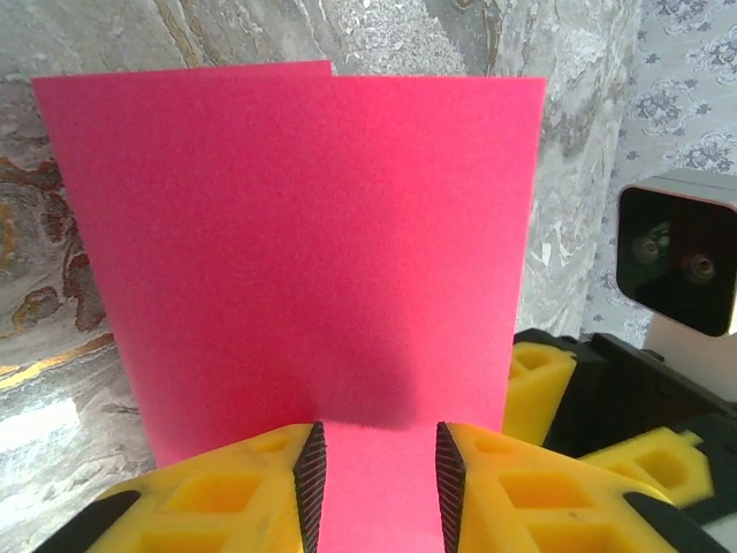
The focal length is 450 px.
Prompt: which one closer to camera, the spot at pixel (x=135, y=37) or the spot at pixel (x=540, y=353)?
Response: the spot at pixel (x=135, y=37)

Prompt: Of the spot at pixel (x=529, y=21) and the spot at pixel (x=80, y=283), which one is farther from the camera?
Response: the spot at pixel (x=529, y=21)

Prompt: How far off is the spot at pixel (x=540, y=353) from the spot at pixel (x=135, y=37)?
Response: 0.15m

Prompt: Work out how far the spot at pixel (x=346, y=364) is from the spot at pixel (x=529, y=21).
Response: 0.26m

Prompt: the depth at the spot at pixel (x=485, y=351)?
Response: 0.10m

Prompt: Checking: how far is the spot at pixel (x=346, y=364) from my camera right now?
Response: 0.09m

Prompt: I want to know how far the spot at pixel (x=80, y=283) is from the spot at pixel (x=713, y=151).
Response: 0.66m

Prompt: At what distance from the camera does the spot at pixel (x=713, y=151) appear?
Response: 0.54m

